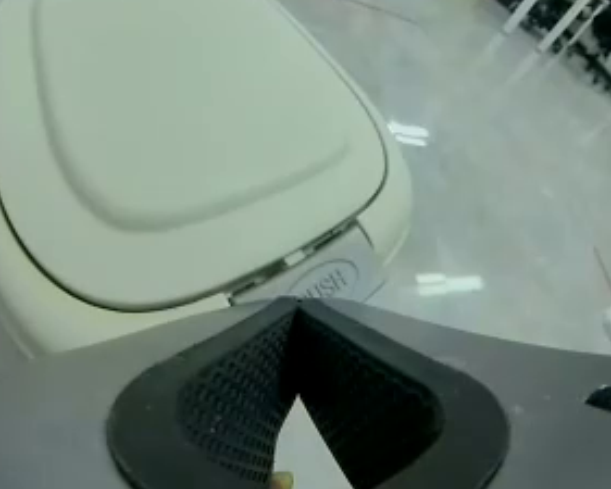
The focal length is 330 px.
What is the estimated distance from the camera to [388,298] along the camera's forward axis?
610mm

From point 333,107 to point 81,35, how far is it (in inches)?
5.63

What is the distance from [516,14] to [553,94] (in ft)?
2.26

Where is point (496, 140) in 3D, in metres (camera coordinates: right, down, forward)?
(0.670, -0.325, 1.015)

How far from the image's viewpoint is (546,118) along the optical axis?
1330 millimetres

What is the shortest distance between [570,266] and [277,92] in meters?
1.10

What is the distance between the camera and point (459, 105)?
40.26 inches

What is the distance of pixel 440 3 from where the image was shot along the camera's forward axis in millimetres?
1543

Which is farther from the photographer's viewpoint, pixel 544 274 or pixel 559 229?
pixel 559 229

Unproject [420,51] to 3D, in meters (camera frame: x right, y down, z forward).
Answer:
(0.475, -0.739, 1.108)

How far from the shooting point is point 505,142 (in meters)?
1.03

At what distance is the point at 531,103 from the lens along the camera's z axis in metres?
1.33

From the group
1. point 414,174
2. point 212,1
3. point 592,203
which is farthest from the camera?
point 592,203

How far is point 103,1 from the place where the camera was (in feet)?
0.43

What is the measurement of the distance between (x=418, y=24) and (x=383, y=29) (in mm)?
318

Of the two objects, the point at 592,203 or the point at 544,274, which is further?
the point at 592,203

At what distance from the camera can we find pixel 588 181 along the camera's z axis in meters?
1.22

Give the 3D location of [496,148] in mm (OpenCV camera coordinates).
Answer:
(645, -286, 987)

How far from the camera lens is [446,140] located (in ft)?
2.93

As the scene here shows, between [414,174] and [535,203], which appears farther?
[535,203]

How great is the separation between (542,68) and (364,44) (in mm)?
1733

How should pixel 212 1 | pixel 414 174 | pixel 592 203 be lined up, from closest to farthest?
pixel 212 1
pixel 414 174
pixel 592 203

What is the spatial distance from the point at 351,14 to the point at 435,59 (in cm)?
39.2
